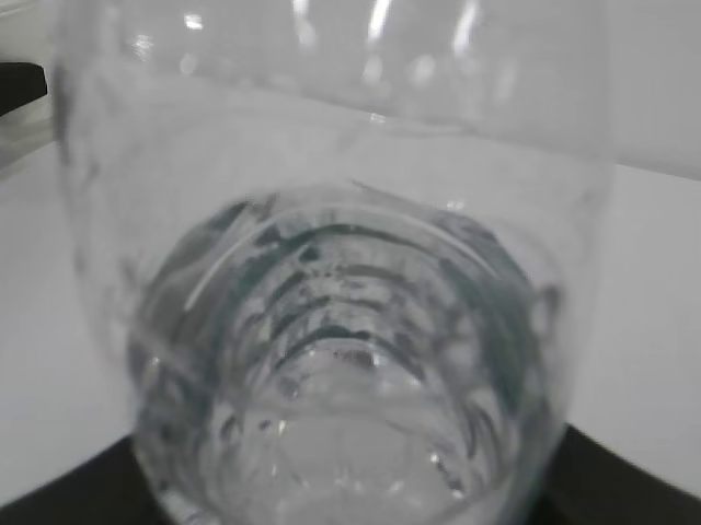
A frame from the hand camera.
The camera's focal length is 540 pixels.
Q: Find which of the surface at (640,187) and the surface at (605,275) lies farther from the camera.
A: surface at (640,187)
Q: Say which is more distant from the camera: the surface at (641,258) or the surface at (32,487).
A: surface at (641,258)
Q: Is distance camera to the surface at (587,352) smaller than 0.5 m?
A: Yes
